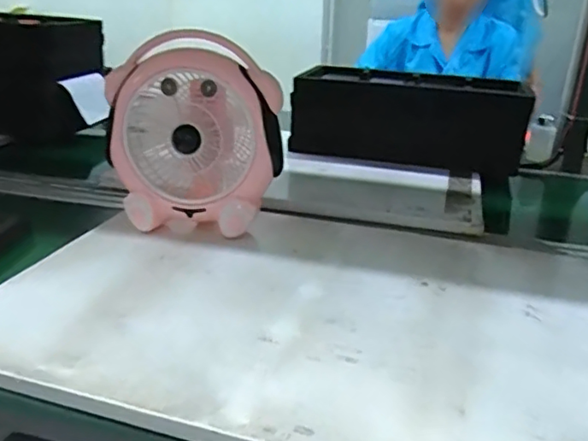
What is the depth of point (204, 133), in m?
0.79
